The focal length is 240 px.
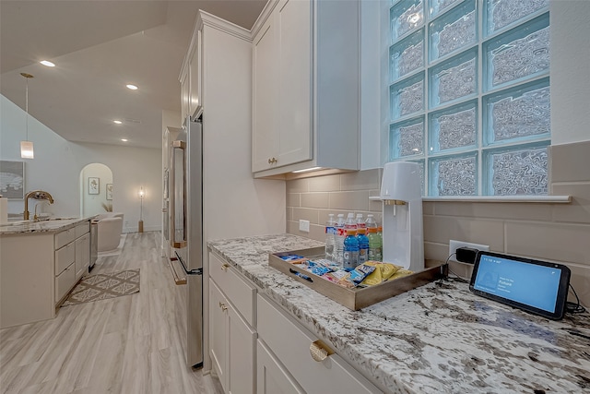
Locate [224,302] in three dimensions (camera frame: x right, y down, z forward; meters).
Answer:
(-0.38, 0.56, 1.26)

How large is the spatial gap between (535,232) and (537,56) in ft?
1.90

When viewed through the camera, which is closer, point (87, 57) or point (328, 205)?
point (328, 205)

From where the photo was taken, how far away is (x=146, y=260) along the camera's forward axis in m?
4.36

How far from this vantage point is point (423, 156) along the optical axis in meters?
1.09

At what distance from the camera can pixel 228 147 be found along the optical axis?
1.65 meters

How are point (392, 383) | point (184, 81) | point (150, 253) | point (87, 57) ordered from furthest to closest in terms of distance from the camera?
point (150, 253) → point (87, 57) → point (184, 81) → point (392, 383)

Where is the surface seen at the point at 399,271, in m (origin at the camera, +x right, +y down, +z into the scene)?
(0.36, 0.26, 0.82)

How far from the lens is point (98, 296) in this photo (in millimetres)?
2814

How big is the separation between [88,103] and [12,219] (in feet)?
13.8

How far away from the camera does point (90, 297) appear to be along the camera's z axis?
2779mm

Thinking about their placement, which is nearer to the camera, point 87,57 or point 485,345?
point 485,345

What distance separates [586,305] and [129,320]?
10.1 feet

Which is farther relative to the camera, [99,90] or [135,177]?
[135,177]

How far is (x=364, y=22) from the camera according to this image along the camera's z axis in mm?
1241

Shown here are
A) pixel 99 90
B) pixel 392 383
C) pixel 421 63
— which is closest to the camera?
pixel 392 383

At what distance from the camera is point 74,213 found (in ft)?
23.3

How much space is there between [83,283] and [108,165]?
18.7 feet

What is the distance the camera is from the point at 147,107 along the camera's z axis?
4449 millimetres

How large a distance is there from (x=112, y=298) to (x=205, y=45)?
2.95m

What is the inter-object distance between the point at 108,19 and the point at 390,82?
246 cm

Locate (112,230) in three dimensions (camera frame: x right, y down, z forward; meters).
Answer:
(-3.76, 0.69, 4.88)

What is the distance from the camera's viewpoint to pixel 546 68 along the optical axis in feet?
2.49
